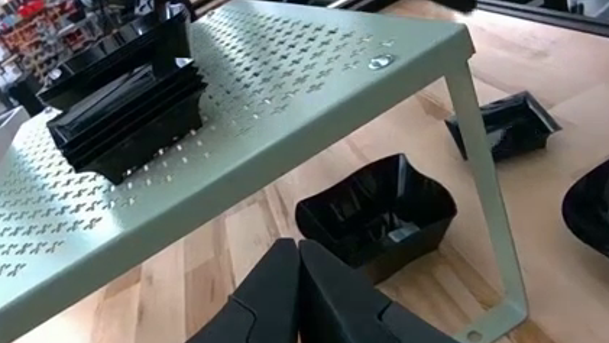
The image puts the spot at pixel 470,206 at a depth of 0.33 m.
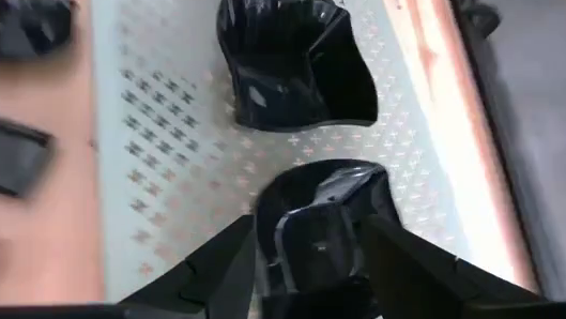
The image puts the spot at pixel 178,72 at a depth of 0.21 m.
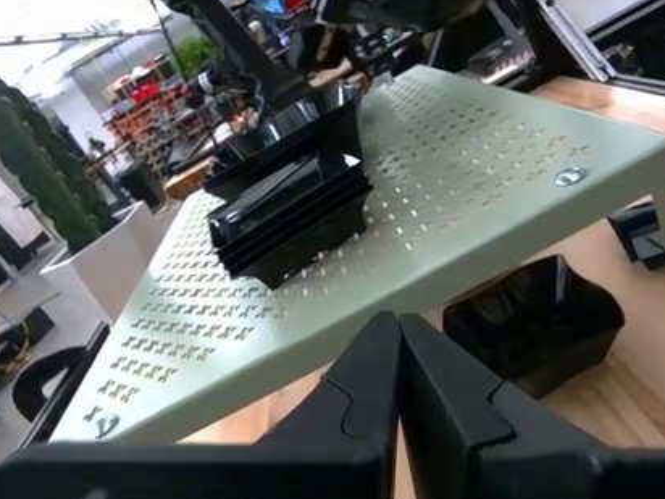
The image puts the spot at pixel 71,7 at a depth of 4.19 m.
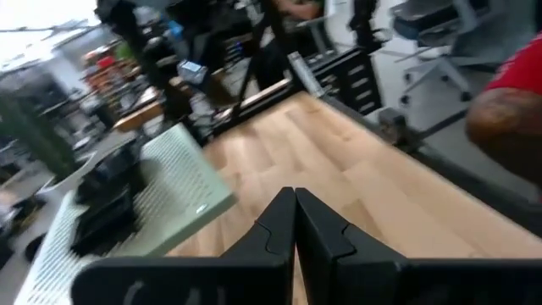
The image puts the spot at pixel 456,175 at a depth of 0.38 m.
